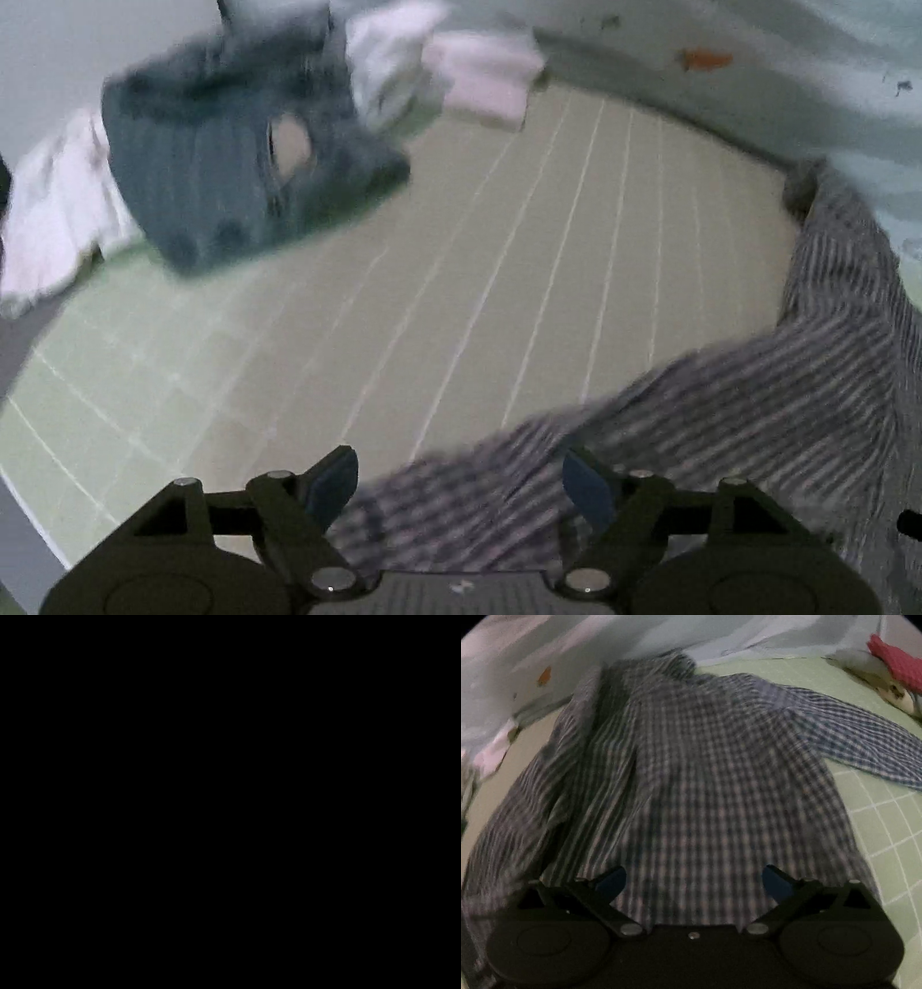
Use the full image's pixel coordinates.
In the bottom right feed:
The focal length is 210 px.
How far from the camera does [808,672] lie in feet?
1.071

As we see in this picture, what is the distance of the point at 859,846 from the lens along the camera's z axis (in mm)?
152

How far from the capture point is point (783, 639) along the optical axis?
35.1cm

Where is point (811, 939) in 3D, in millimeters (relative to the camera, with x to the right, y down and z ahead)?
(32, 35, 45)

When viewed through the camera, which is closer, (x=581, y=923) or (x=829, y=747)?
(x=581, y=923)

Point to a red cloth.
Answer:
(896, 664)

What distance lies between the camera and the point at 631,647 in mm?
338

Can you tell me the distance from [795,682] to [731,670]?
0.429 feet

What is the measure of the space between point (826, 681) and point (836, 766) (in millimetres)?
252

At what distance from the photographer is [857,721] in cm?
23.0

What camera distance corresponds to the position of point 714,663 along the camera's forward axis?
0.387m

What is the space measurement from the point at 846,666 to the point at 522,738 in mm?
873

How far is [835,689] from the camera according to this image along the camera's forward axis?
0.936ft

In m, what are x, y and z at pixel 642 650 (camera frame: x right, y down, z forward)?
(-0.115, -0.352, 0.353)

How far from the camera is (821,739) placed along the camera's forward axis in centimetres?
21.4

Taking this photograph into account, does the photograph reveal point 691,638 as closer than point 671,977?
No

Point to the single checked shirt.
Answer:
(706, 776)

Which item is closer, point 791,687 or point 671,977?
point 671,977

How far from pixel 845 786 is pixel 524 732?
0.758m
